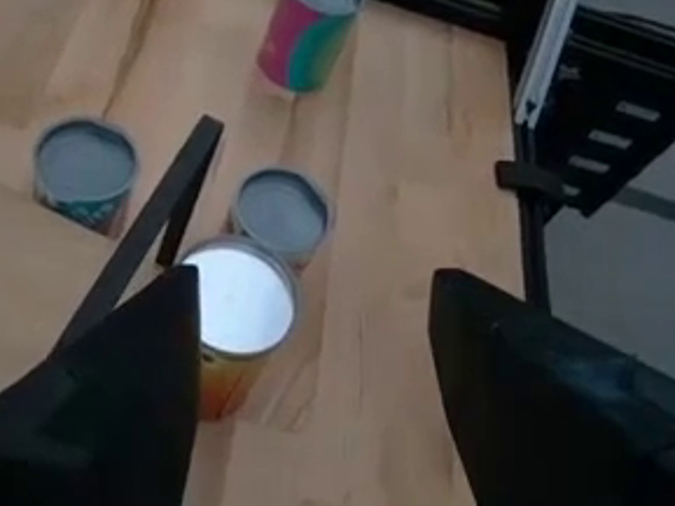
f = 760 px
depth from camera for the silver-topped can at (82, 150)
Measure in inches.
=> 18.6 in from the camera.
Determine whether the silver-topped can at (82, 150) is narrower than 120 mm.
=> Yes.
